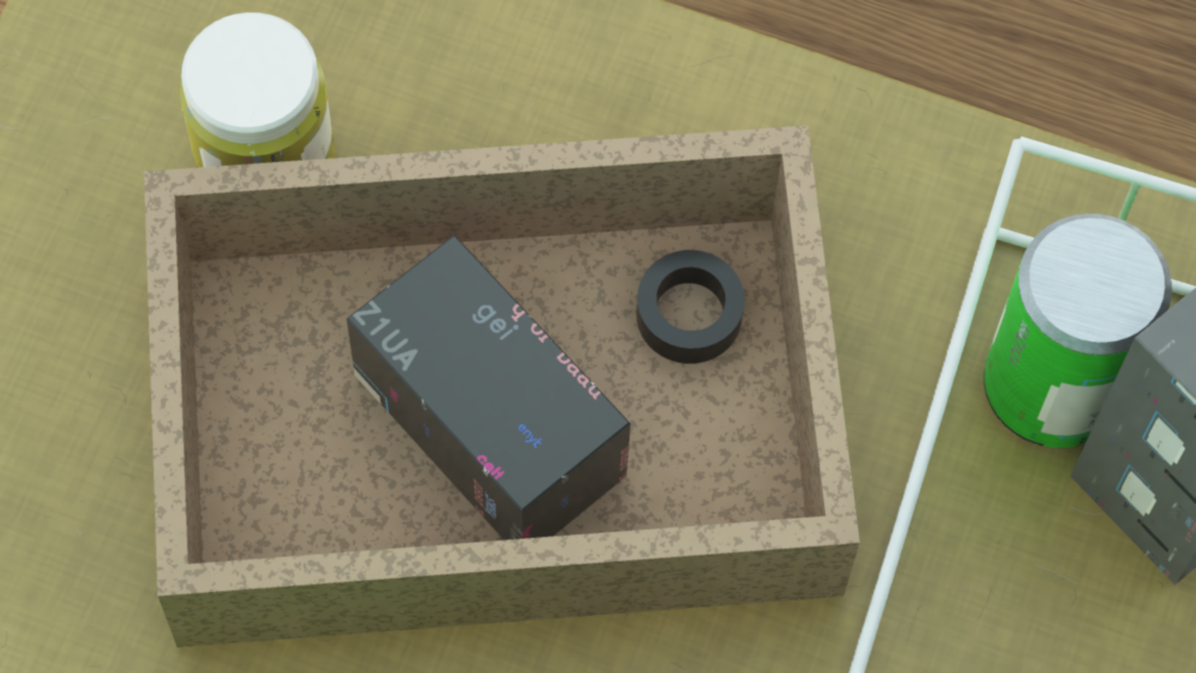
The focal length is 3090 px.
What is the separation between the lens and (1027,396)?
137.7cm

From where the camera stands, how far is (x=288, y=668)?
1.38m

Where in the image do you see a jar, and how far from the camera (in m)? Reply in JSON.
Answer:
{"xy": [255, 94], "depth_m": 1.378}

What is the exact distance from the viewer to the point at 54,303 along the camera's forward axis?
1.44m

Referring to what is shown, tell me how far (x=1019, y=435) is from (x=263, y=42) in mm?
389

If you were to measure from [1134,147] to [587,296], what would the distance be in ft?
2.88

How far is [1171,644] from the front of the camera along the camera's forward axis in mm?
1386

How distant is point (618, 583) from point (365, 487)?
135mm

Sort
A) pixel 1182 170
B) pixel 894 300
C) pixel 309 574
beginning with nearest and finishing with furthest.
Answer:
pixel 309 574
pixel 894 300
pixel 1182 170

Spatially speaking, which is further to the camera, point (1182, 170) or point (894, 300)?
point (1182, 170)

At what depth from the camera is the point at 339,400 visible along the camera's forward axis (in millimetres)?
1421

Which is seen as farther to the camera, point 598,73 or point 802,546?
point 598,73

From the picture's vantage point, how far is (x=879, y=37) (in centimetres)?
225.2

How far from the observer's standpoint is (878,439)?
1421 mm

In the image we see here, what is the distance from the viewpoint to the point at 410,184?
139.0cm

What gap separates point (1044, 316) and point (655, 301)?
196 millimetres

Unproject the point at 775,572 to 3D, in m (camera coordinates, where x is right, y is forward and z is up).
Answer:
(0.078, 1.351, -0.103)

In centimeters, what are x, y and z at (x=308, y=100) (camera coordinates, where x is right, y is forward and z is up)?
(-12.9, 138.0, 10.6)
